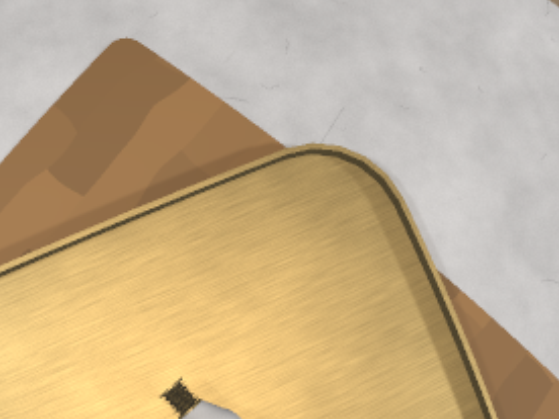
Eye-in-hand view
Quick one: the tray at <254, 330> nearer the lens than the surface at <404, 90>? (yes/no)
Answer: Yes
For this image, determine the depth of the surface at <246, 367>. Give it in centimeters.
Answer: About 29.6 centimeters from the camera.
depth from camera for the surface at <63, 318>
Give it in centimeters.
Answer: Roughly 28.9 centimeters.
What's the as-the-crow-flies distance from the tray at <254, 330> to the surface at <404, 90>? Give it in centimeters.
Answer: 15.7 centimeters
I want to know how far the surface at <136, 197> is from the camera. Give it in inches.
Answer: About 12.3 inches.
